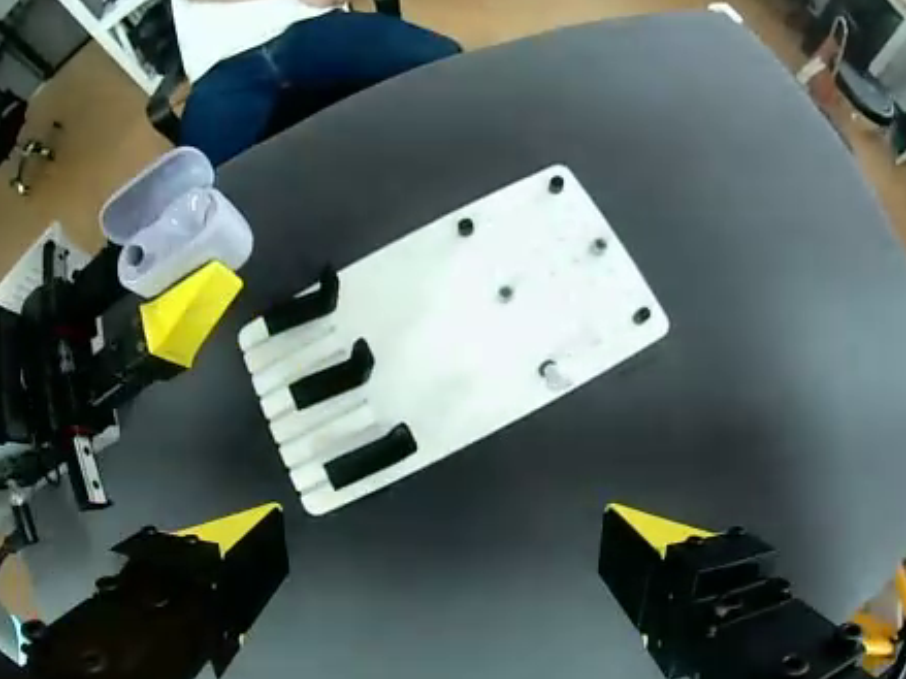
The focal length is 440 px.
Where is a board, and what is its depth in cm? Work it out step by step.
Location: (483, 294)
Opposite edges: (397, 239), (494, 430)
Span in pixels = √((494 - 397)² + (430 - 239)²) = 214 px
True span ≈ 16.0 cm
Depth = focal length · true span / span in pixels = 440 · 16.0 / 214 = 32.9 cm
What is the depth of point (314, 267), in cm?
33.4
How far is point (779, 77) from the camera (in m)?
0.336
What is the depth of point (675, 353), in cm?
29.8
